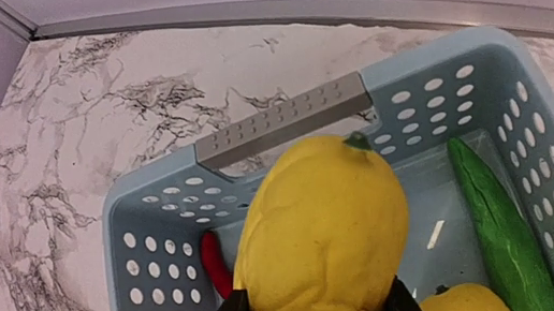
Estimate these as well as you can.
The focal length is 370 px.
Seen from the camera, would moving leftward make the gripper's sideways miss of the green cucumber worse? yes
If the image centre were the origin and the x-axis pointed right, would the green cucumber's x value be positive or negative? positive
